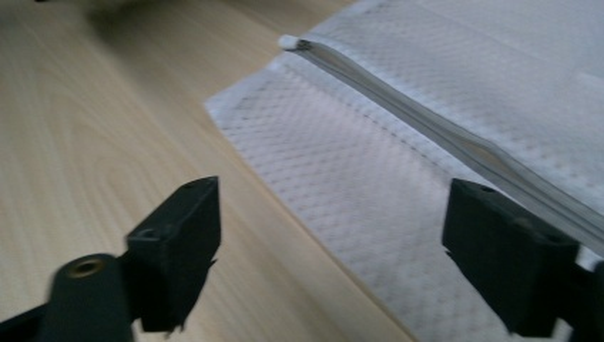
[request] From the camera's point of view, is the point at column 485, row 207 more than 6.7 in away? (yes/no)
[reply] No.
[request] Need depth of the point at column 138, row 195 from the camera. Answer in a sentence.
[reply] It's 6.4 in away.
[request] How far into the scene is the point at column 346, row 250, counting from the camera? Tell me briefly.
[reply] Approximately 5.4 in.
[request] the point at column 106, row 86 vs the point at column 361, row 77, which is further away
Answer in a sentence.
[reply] The point at column 106, row 86 is the farther one.
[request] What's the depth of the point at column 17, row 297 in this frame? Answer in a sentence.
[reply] I'd say 5.4 in.
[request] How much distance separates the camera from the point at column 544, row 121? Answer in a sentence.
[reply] The depth is 6.6 in.
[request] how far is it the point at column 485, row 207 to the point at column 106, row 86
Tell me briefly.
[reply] About 9.5 in, straight-line.
